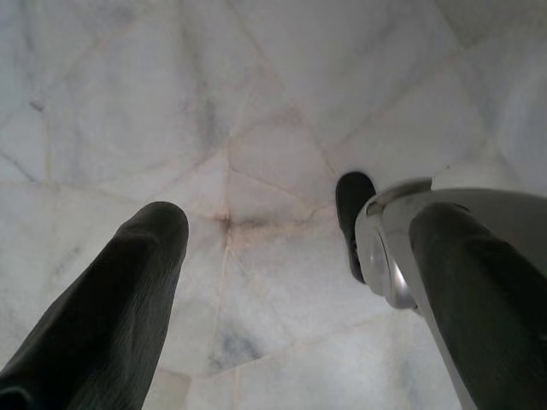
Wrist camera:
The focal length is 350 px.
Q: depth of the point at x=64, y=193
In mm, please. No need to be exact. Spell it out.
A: Six hundred seventy-five millimetres
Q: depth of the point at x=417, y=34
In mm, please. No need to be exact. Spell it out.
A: Five hundred eighty-four millimetres
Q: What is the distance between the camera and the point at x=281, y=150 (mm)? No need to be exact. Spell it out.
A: Six hundred nine millimetres
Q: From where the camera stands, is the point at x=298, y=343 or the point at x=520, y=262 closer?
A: The point at x=520, y=262
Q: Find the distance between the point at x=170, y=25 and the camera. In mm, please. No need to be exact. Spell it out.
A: Six hundred thirty-four millimetres
